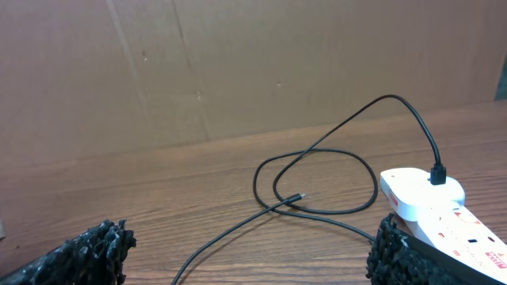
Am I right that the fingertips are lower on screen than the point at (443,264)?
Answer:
No.
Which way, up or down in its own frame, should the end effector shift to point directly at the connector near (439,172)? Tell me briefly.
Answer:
It's down in the gripper's frame.
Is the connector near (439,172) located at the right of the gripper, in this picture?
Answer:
Yes
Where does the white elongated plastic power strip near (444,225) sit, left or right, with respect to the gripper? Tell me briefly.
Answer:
From what I can see, right.
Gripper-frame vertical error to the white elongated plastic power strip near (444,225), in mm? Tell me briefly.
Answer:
It's 117 mm down in the gripper's frame.
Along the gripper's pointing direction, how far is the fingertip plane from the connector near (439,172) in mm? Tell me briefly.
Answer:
162 mm forward.
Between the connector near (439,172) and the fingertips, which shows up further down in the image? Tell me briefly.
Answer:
In the image, the fingertips appear further down.
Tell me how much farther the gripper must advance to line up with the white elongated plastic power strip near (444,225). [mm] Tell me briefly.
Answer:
Close to 134 mm.
